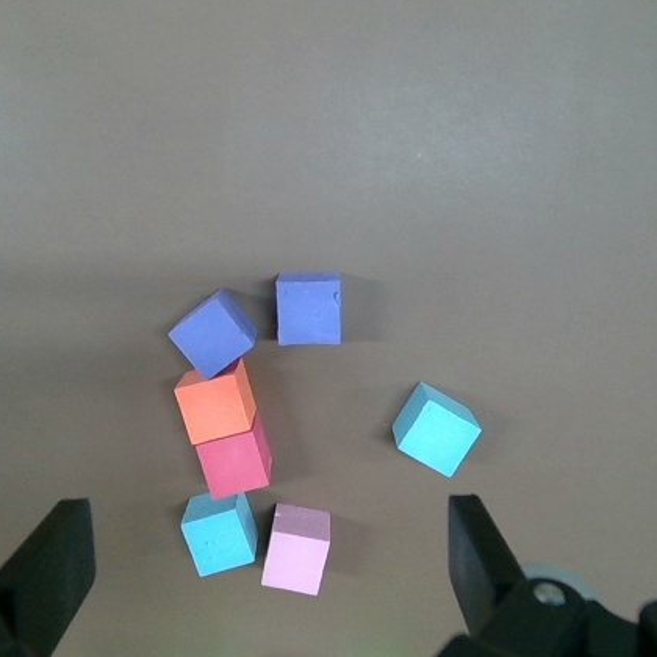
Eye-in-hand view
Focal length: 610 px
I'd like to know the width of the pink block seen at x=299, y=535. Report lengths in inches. 2.3 inches
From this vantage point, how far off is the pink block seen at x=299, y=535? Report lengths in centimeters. 60.7 centimeters
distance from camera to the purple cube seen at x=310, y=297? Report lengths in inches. 22.2 inches
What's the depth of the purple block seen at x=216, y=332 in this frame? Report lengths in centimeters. 56.6 centimeters
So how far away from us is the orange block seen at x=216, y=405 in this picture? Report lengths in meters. 0.583 meters
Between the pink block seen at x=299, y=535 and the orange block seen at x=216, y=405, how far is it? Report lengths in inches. 6.3 inches
